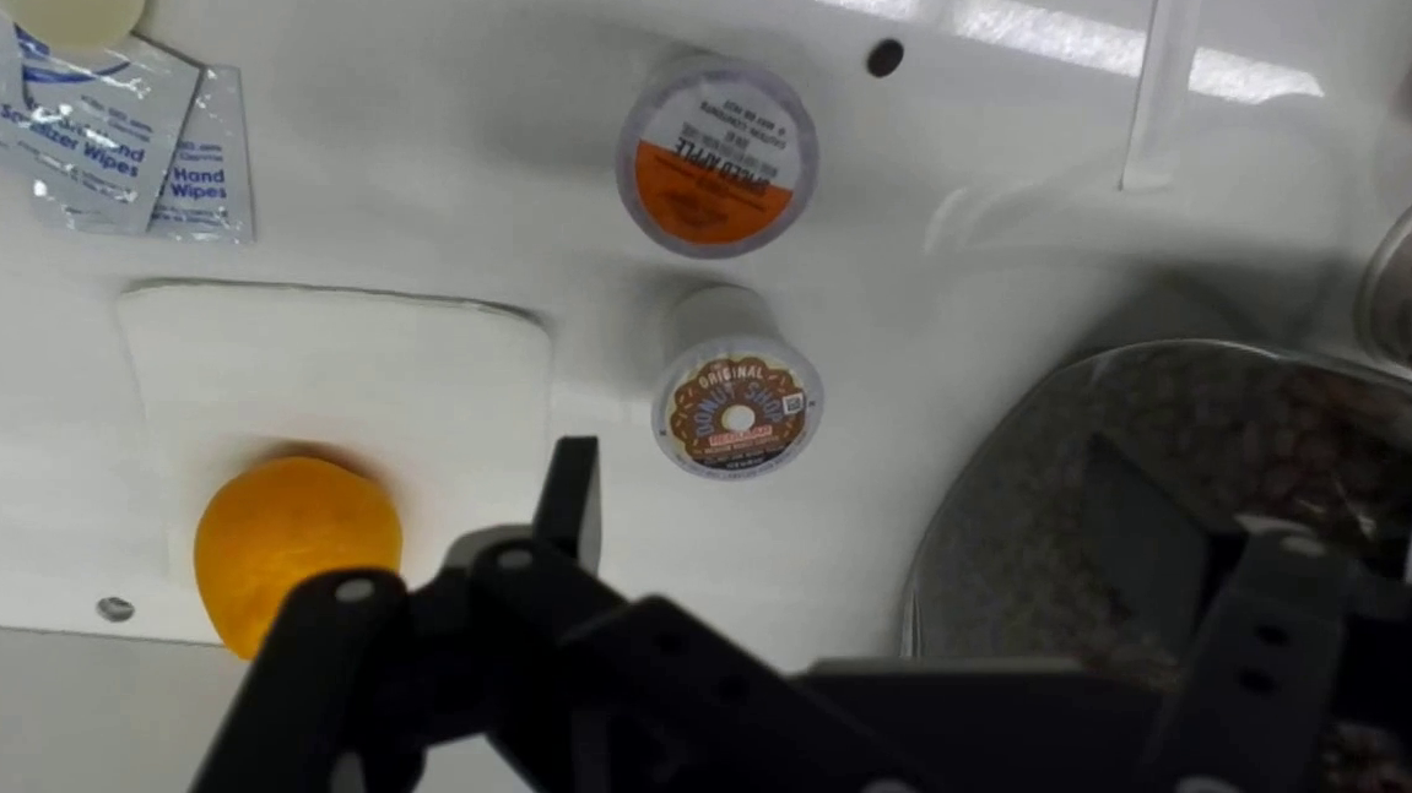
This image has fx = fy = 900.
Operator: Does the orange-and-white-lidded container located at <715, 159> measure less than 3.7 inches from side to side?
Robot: Yes.
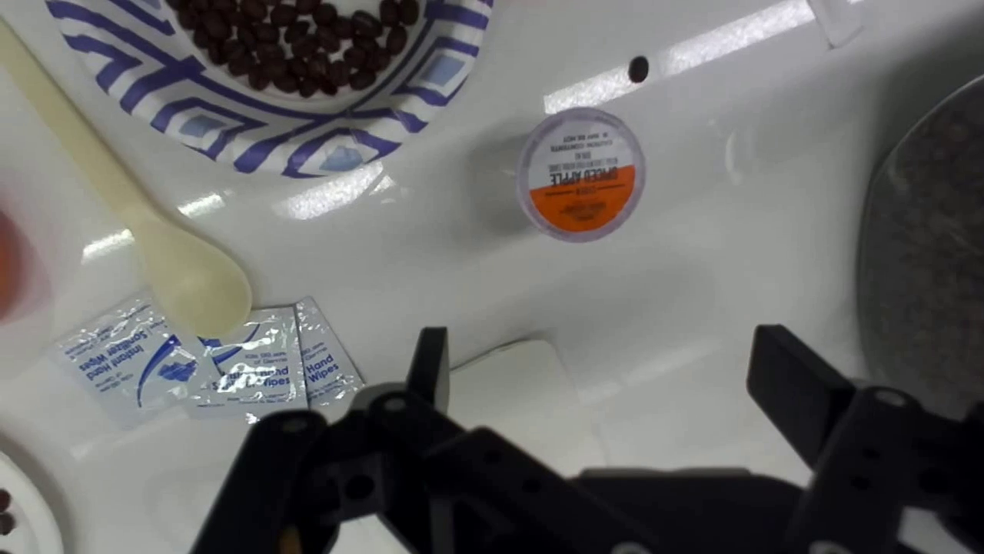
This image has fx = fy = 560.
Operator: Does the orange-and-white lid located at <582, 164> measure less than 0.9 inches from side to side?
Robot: No.
